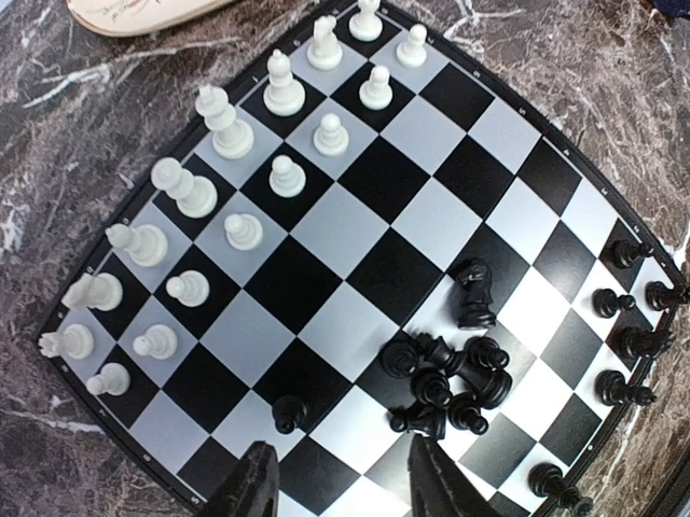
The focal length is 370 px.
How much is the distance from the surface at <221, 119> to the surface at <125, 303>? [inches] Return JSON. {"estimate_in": 3.8}
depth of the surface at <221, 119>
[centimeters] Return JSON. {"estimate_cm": 13.6}
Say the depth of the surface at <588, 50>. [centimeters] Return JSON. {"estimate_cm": 19.7}
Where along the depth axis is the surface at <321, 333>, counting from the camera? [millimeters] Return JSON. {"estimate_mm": 157}
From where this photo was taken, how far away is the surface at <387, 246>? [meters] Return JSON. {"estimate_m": 0.161}
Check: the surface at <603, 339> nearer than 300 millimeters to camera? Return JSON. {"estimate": true}
